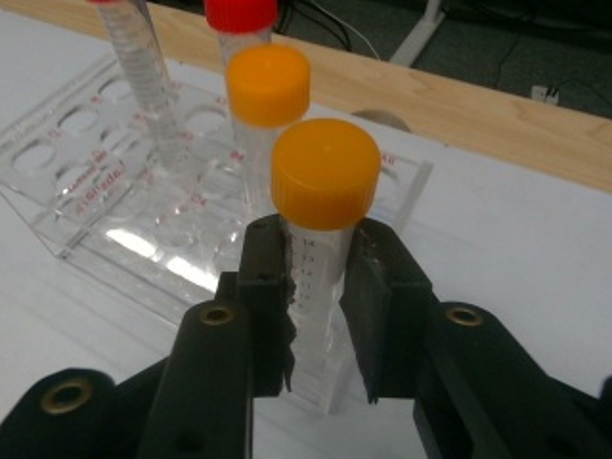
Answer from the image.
Q: Find the distance between the orange-capped tube at (324, 238) and the camera.
a. 13.3 centimetres b. 4.6 centimetres c. 7.8 centimetres
A: c. 7.8 centimetres
Q: What's the distance between the orange-capped tube at (324, 238) and pixel (469, 21)?
a. 84.0 centimetres b. 120.9 centimetres c. 174.0 centimetres
A: c. 174.0 centimetres
Q: Which is closer to where the photo was taken from, pixel (469, 21) or pixel (104, 349)?
a. pixel (104, 349) b. pixel (469, 21)
A: a. pixel (104, 349)
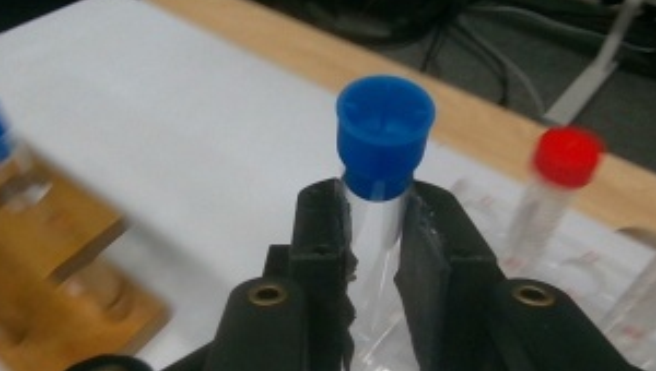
Q: Find the distance between the blue-capped tube at (381, 169) and the camera.
a. 3.4 centimetres b. 7.2 centimetres c. 0.8 centimetres d. 1.6 centimetres
A: b. 7.2 centimetres
Q: What's the distance between the blue-capped tube at (381, 169) and pixel (466, 84)?
a. 70.9 centimetres b. 150.5 centimetres
A: b. 150.5 centimetres
Q: Which is closer to where the photo was taken from, pixel (543, 166) or pixel (270, 217)?
a. pixel (543, 166) b. pixel (270, 217)
A: a. pixel (543, 166)
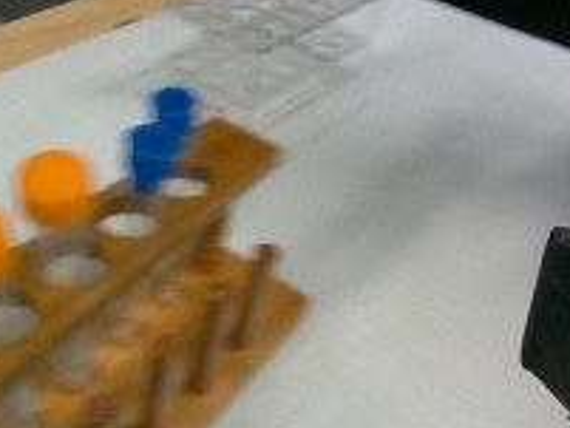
Q: Find the distance between pixel (475, 316) and the camera.
a. 20.7 centimetres b. 12.9 centimetres c. 33.2 centimetres d. 53.3 centimetres
A: c. 33.2 centimetres
Q: What's the distance between pixel (46, 143) and pixel (543, 148)?
a. 7.4 centimetres b. 34.2 centimetres c. 15.9 centimetres
A: b. 34.2 centimetres
Q: Which is closer to where the photo was taken from, pixel (551, 97) or pixel (83, 49)?
a. pixel (83, 49) b. pixel (551, 97)
A: a. pixel (83, 49)
